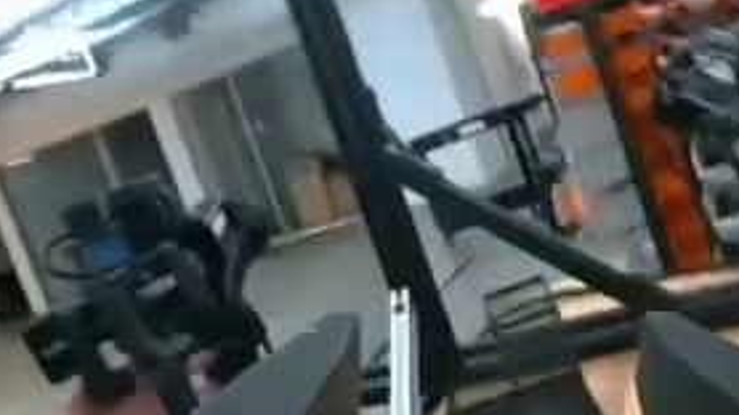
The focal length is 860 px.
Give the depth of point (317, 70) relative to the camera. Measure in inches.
30.9 in

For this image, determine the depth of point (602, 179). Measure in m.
2.737 m

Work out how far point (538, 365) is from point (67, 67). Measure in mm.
5598 mm

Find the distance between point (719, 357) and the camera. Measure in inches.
3.4 in

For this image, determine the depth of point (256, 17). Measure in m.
5.604 m

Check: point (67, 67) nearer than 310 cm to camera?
no

